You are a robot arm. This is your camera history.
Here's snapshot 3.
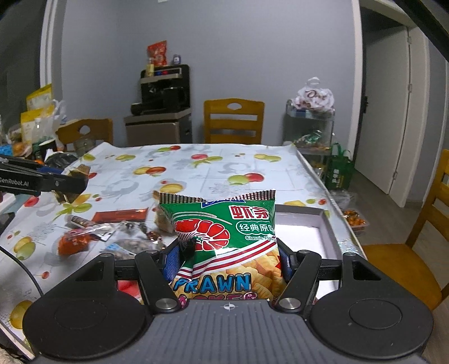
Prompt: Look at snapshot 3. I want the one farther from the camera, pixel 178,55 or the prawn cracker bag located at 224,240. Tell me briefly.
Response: Pixel 178,55 is the farther one.

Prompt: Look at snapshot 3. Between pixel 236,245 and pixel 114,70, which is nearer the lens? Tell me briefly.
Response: Should be pixel 236,245.

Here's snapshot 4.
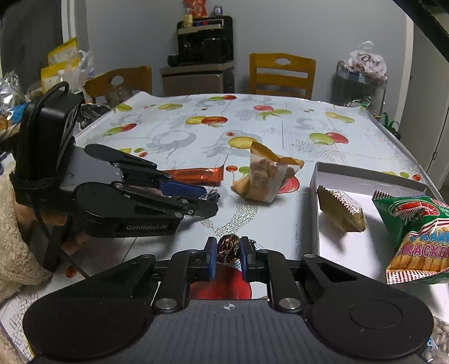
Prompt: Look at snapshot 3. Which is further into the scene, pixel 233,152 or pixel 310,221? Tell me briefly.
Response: Looks like pixel 233,152.

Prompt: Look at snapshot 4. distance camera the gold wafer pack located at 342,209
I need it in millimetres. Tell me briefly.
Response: It's 177 mm away.

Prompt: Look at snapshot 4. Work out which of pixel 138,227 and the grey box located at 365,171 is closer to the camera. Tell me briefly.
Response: Pixel 138,227, I think.

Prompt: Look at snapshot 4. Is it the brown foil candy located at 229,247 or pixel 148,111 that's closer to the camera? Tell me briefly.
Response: The brown foil candy located at 229,247.

